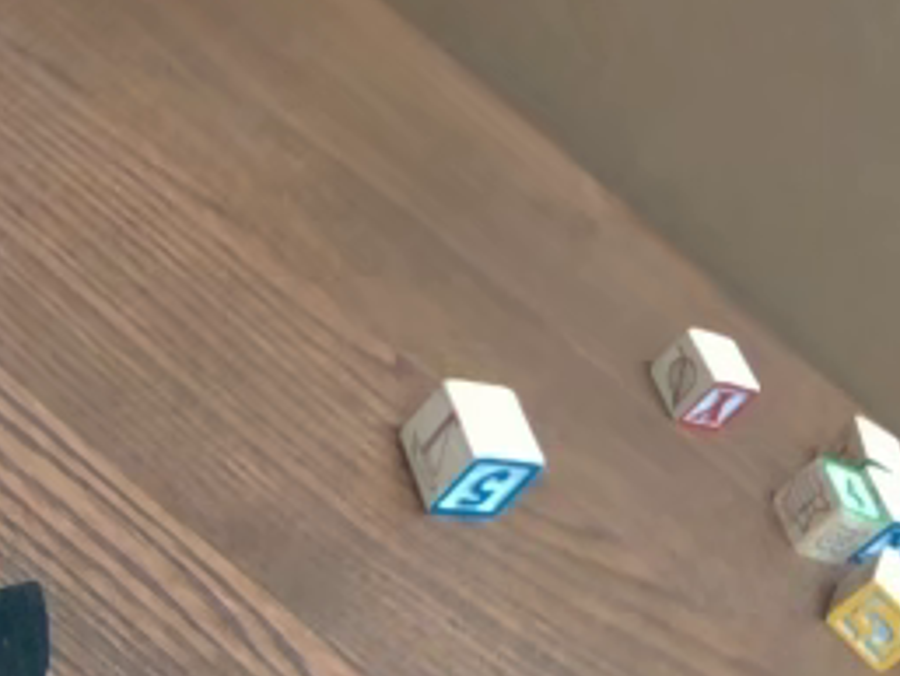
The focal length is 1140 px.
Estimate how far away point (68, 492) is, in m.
0.280
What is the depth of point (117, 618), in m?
0.263
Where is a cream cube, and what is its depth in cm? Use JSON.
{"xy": [467, 439], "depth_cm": 34.7}
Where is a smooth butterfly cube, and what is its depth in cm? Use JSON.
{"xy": [887, 600], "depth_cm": 44.4}
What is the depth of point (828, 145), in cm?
61.9
